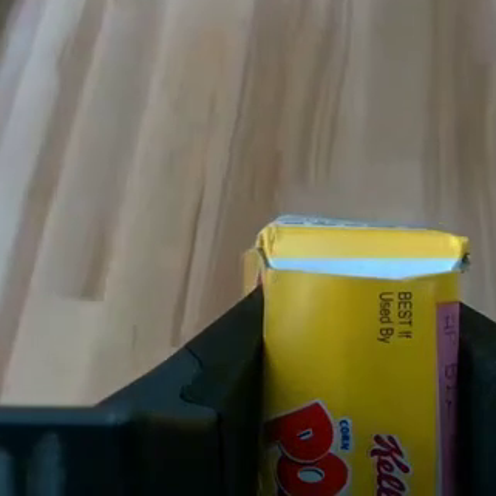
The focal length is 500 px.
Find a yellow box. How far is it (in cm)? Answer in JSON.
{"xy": [359, 278], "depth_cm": 7.3}
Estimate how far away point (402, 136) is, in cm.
28.6
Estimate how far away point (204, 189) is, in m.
0.285
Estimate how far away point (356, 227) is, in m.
0.079
